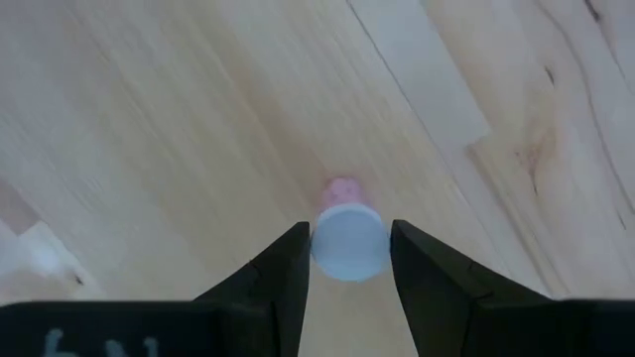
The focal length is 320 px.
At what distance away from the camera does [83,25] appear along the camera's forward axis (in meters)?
0.15

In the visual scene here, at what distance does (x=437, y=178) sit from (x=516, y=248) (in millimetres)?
102

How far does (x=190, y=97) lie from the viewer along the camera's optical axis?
0.522 feet

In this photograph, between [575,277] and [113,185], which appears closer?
[113,185]

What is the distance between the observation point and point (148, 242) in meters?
0.18

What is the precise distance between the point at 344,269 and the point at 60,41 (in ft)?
0.57

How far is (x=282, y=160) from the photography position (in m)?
0.17

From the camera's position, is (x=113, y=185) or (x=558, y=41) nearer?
(x=113, y=185)

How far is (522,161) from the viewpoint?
206 millimetres

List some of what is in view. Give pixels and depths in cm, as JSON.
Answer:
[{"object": "pink bottle", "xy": [346, 238], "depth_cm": 10.3}]

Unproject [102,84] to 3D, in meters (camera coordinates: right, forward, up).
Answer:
(-0.108, 0.159, 0.048)

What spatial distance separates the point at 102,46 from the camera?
6.11 inches

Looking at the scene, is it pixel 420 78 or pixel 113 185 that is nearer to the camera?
pixel 113 185

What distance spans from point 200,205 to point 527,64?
0.690 ft

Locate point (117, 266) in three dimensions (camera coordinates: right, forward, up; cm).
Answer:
(-11.5, 18.1, -4.9)

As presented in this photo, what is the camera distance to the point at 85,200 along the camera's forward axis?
0.17m

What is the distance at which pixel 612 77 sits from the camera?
0.20 m
